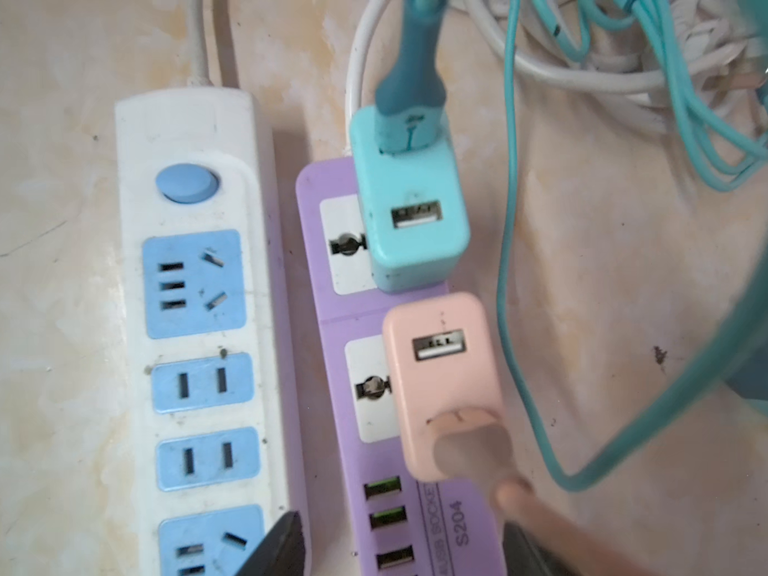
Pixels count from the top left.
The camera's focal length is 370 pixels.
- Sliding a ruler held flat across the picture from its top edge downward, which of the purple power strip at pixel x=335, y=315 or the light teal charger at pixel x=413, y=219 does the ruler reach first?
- the light teal charger
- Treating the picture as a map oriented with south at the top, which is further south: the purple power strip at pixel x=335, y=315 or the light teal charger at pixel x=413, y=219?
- the light teal charger
